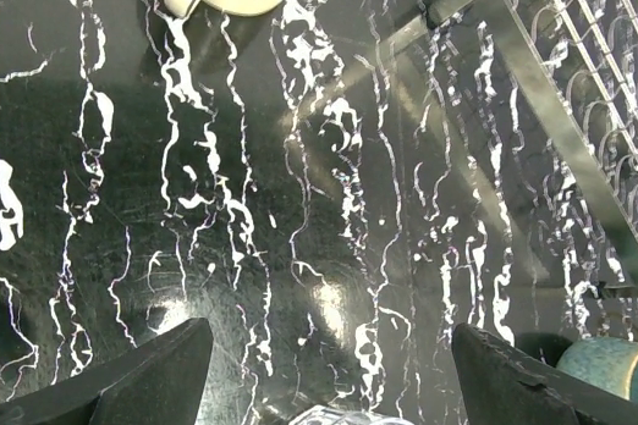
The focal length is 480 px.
(1) If someone looks at this photo as it is, which side, left or right, should they search for the teal mug?
Solution: right
(2) Suppose the picture is rotated 270 degrees counterclockwise. Is the teal mug then in the bottom or top half?
Solution: bottom
